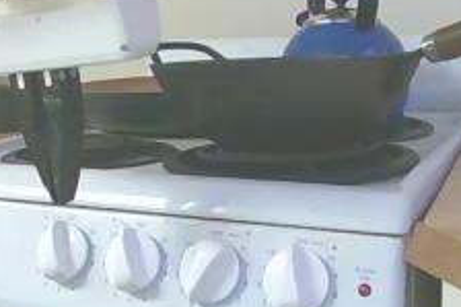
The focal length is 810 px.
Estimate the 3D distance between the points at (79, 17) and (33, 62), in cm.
5.7
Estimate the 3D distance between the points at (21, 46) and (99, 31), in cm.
7.5
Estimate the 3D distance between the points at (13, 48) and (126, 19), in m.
0.106
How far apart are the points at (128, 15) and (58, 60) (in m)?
0.069
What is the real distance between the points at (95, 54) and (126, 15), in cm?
3.7
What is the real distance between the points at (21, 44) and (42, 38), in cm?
2.1
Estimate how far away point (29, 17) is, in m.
0.563
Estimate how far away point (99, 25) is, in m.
0.526
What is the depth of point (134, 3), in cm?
52.1
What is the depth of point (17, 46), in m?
0.576
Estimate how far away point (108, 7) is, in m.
0.514
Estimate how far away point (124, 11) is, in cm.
51.3
